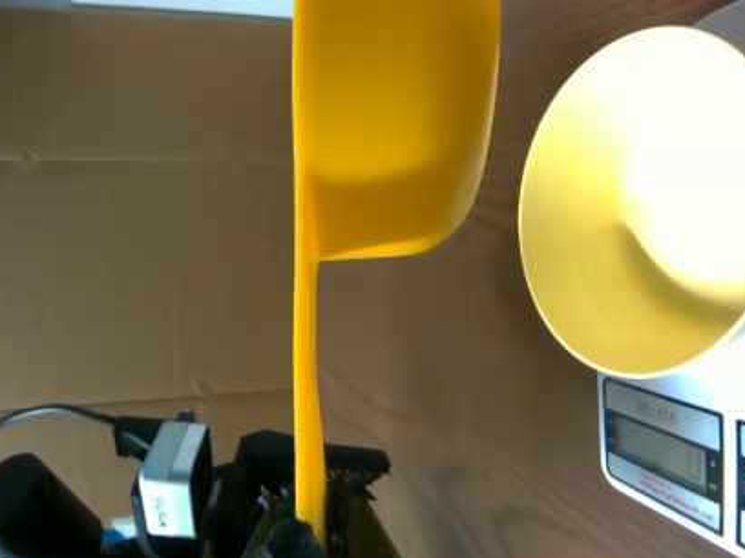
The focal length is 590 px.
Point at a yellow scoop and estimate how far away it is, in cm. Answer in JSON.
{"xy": [375, 115], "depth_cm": 10.3}
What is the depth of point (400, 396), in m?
0.625
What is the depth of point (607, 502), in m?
0.337
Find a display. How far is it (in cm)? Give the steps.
Position in the image: (652, 447)
Opposite edges: (616, 430), (706, 472)
Span in pixels = sqrt((706 - 616)**2 + (472 - 430)**2) = 99 px
Real span ~ 4.7 cm
Depth = focal length * real span / span in pixels = 590 * 4.7 / 99 = 28.0 cm
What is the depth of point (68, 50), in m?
0.867
